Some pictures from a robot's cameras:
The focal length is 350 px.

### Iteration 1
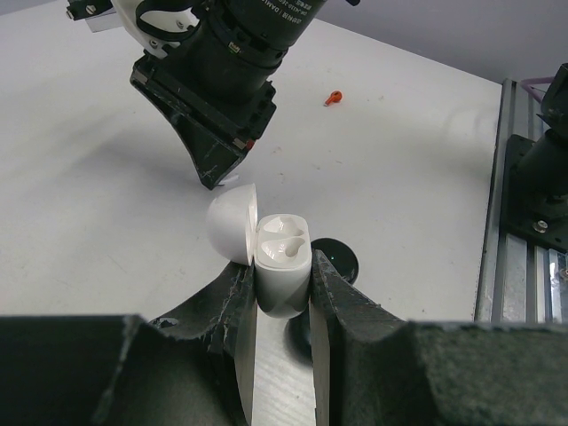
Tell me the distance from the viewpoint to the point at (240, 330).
8.8 centimeters
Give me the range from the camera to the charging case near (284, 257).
12.1 centimeters
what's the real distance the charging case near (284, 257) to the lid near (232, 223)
2.1 centimeters
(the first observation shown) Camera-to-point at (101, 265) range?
27.0 centimeters

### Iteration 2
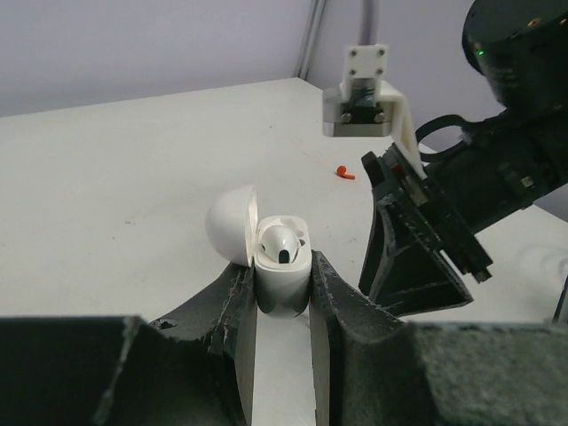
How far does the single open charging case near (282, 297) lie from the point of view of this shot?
12.0 centimeters
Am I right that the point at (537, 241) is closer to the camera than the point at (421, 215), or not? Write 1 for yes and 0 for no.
0
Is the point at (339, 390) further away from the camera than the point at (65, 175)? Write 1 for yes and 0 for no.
0

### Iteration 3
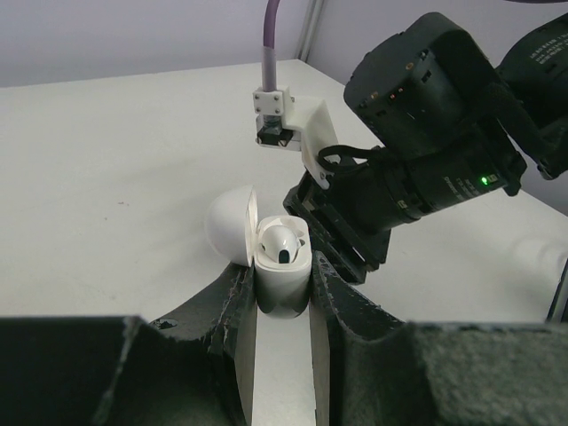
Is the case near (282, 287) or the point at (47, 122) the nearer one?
The case near (282, 287)
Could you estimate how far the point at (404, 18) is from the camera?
72.5 centimeters
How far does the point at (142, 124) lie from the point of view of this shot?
49.7 centimeters

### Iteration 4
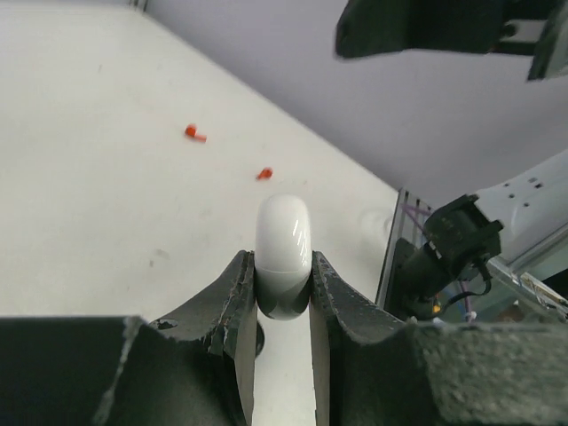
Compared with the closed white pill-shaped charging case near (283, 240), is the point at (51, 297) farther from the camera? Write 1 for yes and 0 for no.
1
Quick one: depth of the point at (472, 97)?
64.5 centimeters

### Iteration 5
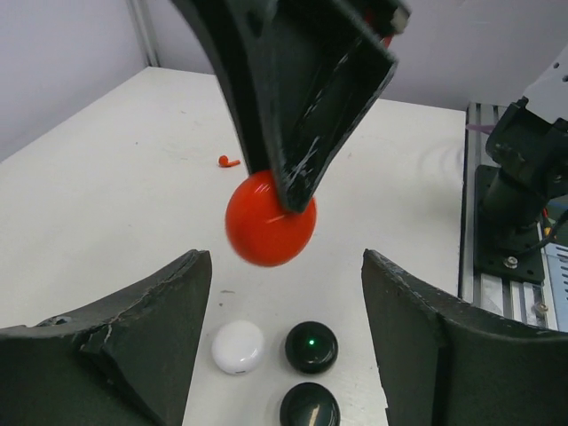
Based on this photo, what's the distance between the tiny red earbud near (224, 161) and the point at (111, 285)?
23.7 centimeters
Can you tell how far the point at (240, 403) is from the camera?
30.0 centimeters
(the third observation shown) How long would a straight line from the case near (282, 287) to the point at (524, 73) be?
20.0 centimeters
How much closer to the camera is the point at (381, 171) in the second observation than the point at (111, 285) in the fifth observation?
14.4 centimeters
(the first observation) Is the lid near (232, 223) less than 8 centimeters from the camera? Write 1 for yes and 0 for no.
0
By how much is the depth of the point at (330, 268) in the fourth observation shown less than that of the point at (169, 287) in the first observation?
14.7 centimeters
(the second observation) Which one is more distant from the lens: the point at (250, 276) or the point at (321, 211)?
The point at (321, 211)
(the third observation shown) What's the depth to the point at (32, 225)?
32.8 centimeters
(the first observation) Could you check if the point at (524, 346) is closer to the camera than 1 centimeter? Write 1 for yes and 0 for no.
0
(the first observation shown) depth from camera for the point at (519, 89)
60.5 centimeters
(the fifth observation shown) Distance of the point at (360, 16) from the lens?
14.5 centimeters
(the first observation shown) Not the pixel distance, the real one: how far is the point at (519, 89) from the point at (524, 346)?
73.3 centimeters
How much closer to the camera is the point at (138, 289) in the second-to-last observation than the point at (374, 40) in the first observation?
33.4 centimeters
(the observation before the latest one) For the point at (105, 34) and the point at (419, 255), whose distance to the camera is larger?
The point at (105, 34)
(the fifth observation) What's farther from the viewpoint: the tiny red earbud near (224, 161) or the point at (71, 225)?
The tiny red earbud near (224, 161)
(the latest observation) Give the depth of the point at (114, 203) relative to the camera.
48.5 centimeters
